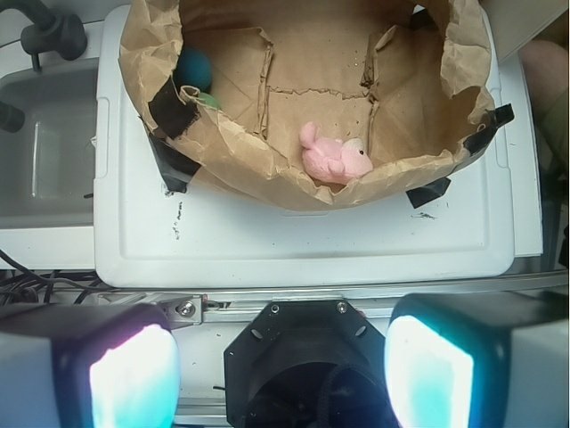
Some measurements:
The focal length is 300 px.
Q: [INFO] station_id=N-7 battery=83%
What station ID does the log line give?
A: The log line gives the station ID as N-7.
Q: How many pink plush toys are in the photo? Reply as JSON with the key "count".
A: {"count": 1}
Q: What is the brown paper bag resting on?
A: The brown paper bag is resting on a flat white surface that looks like a plastic lid.
Q: closest to cam between the surface at (43, 34) and the surface at (178, 146)?
A: The surface at (178, 146)
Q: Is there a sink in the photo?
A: Yes, there is.
Q: Find the depth of the paper bag at (223, 152). Report lengths in inches.
A: 6.7 in
